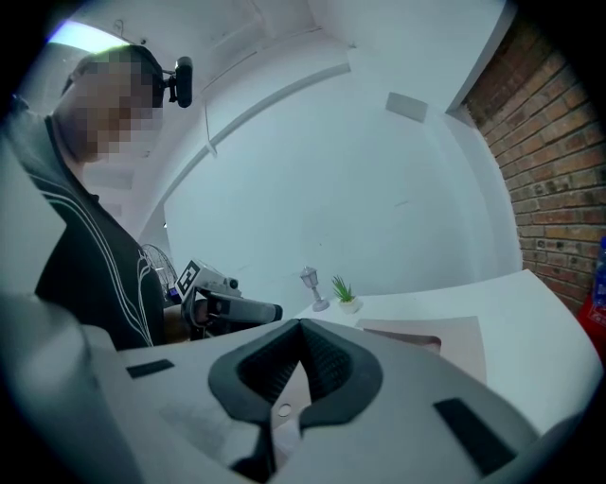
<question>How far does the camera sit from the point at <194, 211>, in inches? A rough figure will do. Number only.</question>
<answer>42</answer>
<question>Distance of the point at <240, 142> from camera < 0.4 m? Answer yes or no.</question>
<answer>No.</answer>
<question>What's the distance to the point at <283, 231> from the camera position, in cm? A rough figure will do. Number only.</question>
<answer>81</answer>
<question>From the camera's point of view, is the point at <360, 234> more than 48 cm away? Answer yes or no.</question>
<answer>Yes.</answer>
